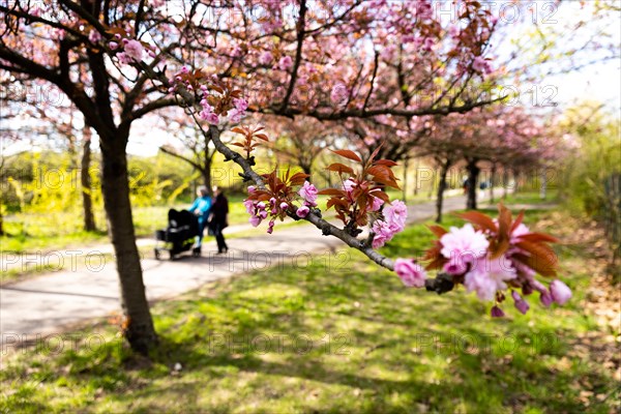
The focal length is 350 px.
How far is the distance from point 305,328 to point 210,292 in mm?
2074

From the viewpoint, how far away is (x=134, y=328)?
13.9 ft

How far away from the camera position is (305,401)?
11.4ft

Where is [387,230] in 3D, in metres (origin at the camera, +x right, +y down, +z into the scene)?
(0.28, 0.08, 1.29)

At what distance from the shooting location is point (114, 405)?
3.41 m

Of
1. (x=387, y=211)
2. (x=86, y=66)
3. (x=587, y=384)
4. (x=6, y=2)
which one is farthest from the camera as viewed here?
(x=86, y=66)

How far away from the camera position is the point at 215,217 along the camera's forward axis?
8758 millimetres

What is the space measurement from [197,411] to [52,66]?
4588 mm

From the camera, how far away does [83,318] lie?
5.04m

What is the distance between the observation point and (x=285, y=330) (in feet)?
16.0

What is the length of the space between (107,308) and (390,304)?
445 centimetres

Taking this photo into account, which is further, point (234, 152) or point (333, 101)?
point (333, 101)

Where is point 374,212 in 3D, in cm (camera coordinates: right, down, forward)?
(24, 2, 133)

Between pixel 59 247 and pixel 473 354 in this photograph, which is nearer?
pixel 473 354

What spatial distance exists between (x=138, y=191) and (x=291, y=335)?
432 inches

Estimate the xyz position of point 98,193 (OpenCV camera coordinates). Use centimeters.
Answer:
(-725, -48, 1215)

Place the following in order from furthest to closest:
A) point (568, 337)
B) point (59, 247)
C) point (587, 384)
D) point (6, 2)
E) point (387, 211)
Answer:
1. point (59, 247)
2. point (568, 337)
3. point (587, 384)
4. point (6, 2)
5. point (387, 211)

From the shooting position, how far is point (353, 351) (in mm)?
4375

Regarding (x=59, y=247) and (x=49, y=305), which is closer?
(x=49, y=305)

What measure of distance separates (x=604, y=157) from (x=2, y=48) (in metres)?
13.1

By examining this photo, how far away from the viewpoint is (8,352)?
13.4ft

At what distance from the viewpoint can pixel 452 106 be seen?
145 inches

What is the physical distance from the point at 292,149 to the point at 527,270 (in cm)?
1779
